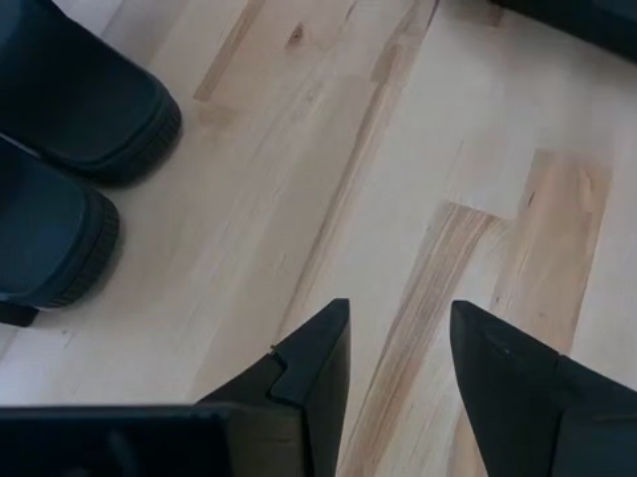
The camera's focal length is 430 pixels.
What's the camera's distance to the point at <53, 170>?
0.260 m.

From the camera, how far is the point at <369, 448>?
0.205 m.

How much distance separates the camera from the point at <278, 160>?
0.267 m.

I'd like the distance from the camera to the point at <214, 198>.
0.265 m.

